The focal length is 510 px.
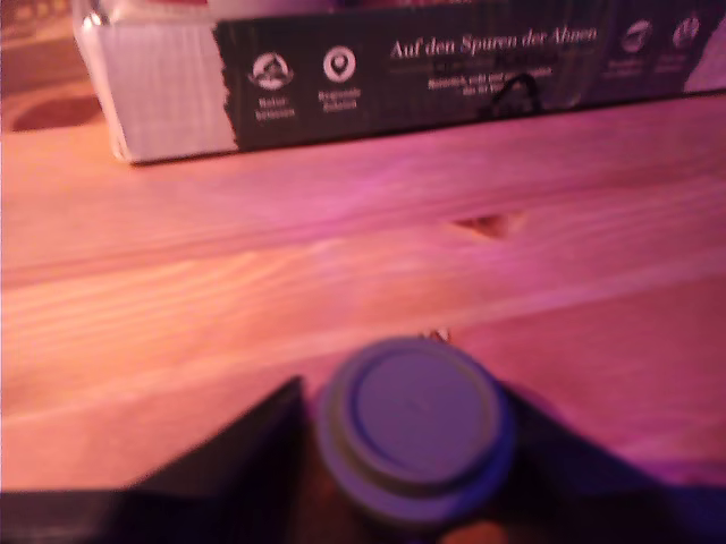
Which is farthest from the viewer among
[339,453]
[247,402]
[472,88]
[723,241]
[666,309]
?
[472,88]

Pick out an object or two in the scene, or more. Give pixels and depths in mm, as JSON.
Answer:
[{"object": "table", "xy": [339, 261], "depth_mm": 177}]

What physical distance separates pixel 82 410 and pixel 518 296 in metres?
0.132

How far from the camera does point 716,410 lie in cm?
14.3

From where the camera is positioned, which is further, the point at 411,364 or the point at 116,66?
the point at 116,66

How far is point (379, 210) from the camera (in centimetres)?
19.7

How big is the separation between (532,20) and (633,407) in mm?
153

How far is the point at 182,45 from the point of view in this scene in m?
0.179

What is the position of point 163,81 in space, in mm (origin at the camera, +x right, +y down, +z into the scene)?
(-71, -69, 186)

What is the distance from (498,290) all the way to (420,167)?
7.1cm

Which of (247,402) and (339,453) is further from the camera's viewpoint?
(247,402)

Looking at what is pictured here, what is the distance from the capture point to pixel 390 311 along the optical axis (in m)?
0.163

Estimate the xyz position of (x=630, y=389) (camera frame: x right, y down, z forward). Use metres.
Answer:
(0.076, 0.033, 0.146)

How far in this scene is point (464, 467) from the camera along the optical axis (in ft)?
0.282

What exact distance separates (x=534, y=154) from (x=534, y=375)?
0.376 ft

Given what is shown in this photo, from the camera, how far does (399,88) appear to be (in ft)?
0.700

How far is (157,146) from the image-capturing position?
0.204 meters

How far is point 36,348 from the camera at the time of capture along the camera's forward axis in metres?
0.149
